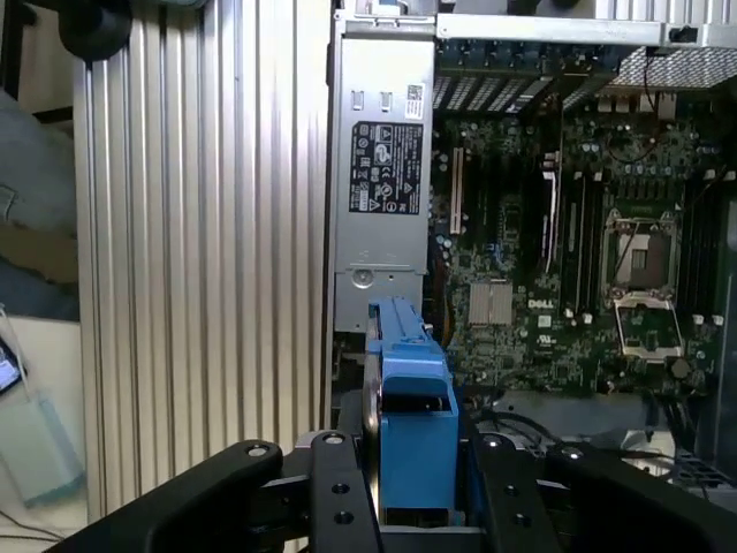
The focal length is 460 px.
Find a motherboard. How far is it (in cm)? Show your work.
Pixel: (577, 224)
Opposite edges: (577, 394), (584, 106)
Apparent span = √((584 − 577)² + (394 − 106)²) = 288 px
Actual span ≈ 30.0 cm
Distance from the camera = focal length × actual span ÷ apparent span = 460 × 30.0 ÷ 288 = 47.9 cm
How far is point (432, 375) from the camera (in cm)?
13.1
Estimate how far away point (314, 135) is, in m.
0.48
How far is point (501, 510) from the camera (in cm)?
8.7
